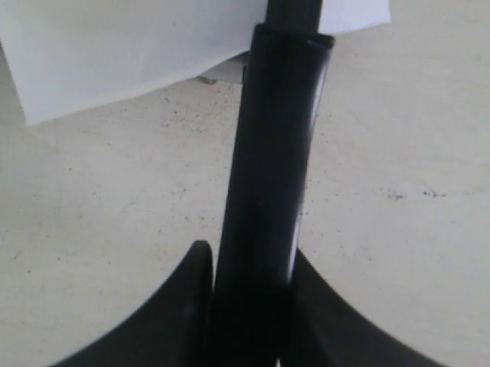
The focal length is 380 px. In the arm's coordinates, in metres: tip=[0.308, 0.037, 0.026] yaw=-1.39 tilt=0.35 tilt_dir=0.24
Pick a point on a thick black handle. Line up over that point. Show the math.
Thick black handle: at (276, 154)
Spot straight below the gripper: (242, 267)
Offset right in the image ≈ 0.006 m
Offset up in the image ≈ 0.035 m
Image right, in the arm's axes = (cos(yaw), sin(yaw)) = (cos(-1.39), sin(-1.39)) = (0.180, -0.984)
Image up, in the arm's axes = (-sin(yaw), cos(yaw)) = (0.984, 0.180)
Move = offset right · image right + offset up · image up = 0.006 · (0.180, -0.984) + 0.035 · (0.984, 0.180) = (0.036, 0.000) m
Target = tip + move = (0.308, 0.037) + (0.036, 0.000) = (0.344, 0.037) m
Length of the move = √(0.036² + 0.000²) = 0.036 m
Lined up already (within 0.02 m)? 0.036 ≥ 0.02, so no
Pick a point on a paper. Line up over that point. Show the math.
Paper: at (115, 53)
Spot straight below the gripper: (242, 267)
Offset right in the image ≈ -0.043 m
Offset up in the image ≈ 0.067 m
Image right, in the arm's axes = (cos(yaw), sin(yaw)) = (cos(-1.39), sin(-1.39)) = (0.180, -0.984)
Image up, in the arm's axes = (-sin(yaw), cos(yaw)) = (0.984, 0.180)
Move = offset right · image right + offset up · image up = -0.043 · (0.180, -0.984) + 0.067 · (0.984, 0.180) = (0.058, 0.054) m
Target = tip + move = (0.308, 0.037) + (0.058, 0.054) = (0.366, 0.091) m
Length of the move = √(0.058² + 0.054²) = 0.079 m
Lined up already (within 0.02 m)? 0.079 ≥ 0.02, so no
